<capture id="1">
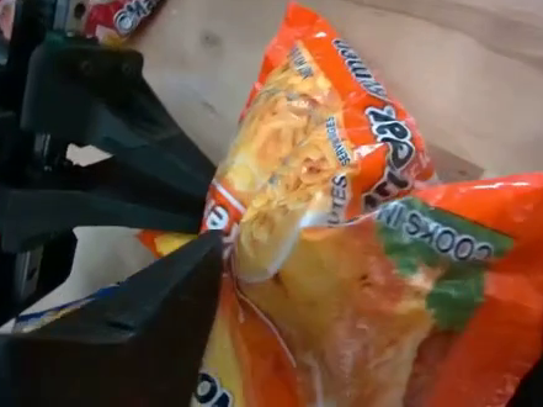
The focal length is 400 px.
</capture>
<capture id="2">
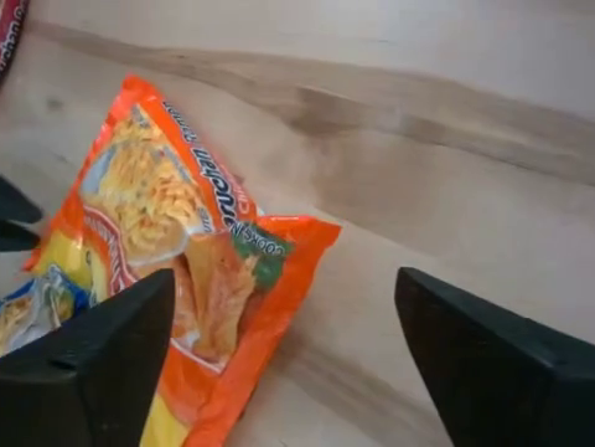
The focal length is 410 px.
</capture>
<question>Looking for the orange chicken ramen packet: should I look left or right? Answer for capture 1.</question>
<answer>right</answer>
